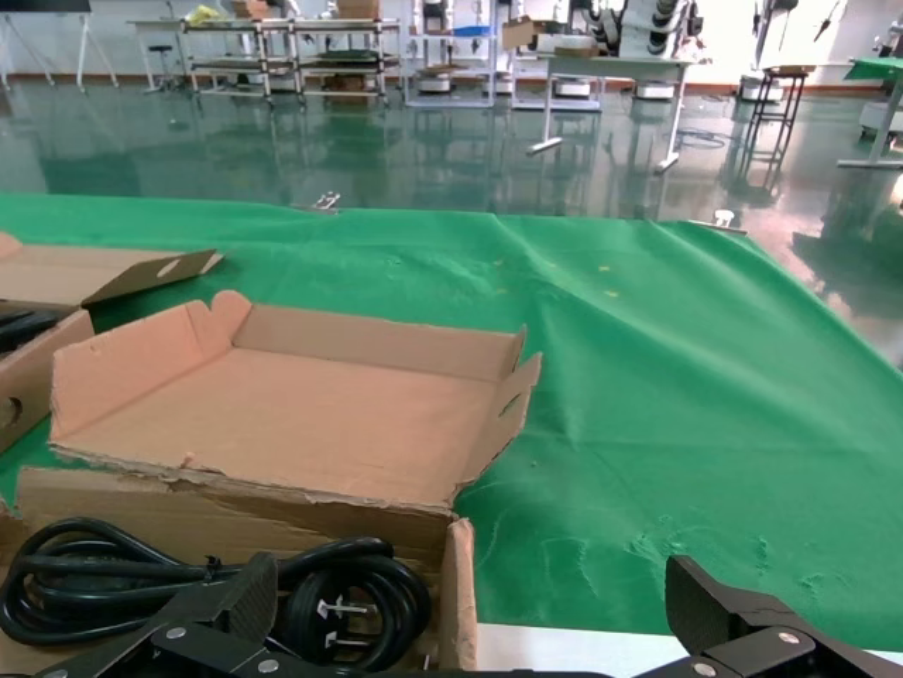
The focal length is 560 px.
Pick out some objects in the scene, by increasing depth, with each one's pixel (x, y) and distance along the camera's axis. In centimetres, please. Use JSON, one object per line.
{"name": "black power cable", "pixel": [78, 579], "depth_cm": 25.3}
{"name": "cardboard box", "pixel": [234, 428], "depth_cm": 33.4}
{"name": "black power cable", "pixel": [17, 328], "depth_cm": 37.0}
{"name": "green tablecloth", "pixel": [692, 396], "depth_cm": 39.5}
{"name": "cardboard box", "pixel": [64, 280], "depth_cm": 51.1}
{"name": "white folding table", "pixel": [673, 71], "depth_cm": 258.8}
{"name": "cardboard box", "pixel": [521, 31], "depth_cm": 302.7}
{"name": "wooden stool", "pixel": [796, 74], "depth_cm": 349.9}
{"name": "metal shelf cart", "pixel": [374, 61], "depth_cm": 429.0}
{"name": "cardboard box", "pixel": [344, 82], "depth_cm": 448.3}
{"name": "white folding table", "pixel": [174, 26], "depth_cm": 451.7}
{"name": "metal shelf cart", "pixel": [260, 65], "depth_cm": 456.1}

